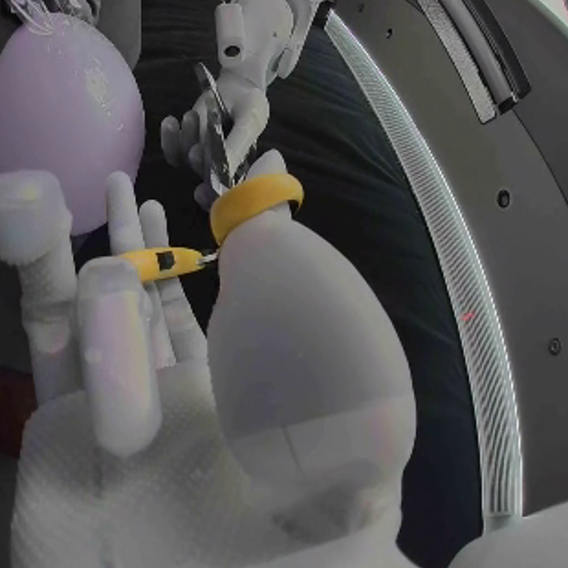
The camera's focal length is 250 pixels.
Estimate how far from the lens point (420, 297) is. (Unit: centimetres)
About 125 centimeters.
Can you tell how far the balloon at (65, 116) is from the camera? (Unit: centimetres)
About 11 centimeters.
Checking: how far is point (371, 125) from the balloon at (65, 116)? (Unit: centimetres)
About 194 centimeters.
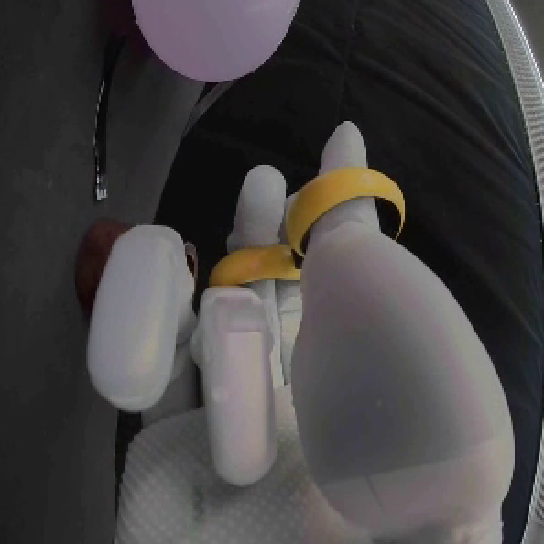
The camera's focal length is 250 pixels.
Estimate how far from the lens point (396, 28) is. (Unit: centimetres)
About 90 centimeters.
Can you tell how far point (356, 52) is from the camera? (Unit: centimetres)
About 83 centimeters.
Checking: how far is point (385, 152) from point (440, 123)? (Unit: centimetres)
About 39 centimeters.
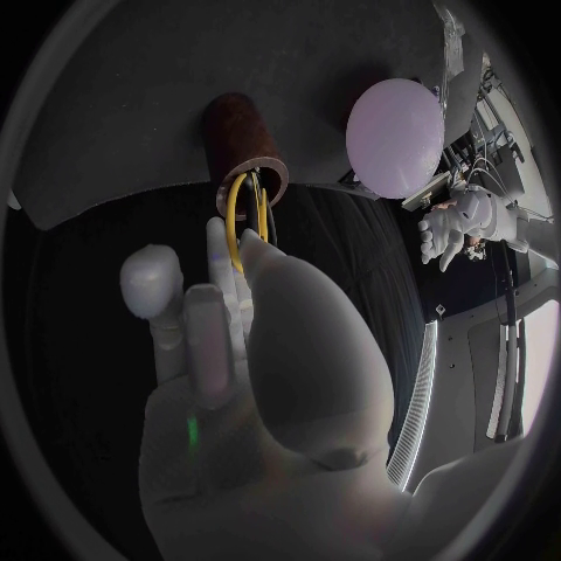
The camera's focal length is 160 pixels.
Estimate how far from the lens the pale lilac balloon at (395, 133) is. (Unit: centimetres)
About 14 centimeters.
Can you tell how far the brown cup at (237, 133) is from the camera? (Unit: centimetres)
About 12 centimeters.
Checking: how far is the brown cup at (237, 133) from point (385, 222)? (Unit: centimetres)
About 209 centimeters.
